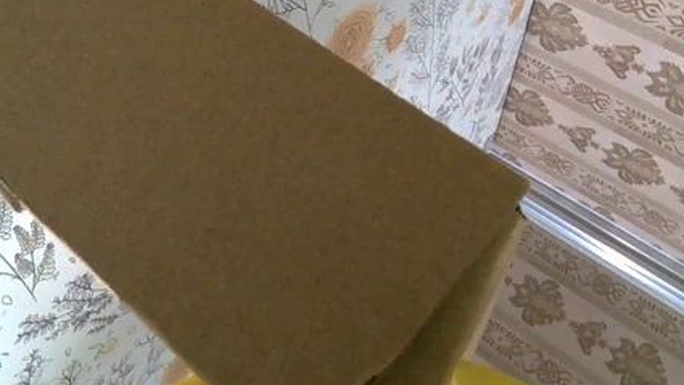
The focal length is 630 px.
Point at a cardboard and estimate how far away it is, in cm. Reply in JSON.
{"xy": [311, 240], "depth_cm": 7.7}
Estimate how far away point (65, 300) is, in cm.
25.5
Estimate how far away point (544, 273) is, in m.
0.82
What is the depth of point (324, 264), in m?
0.07
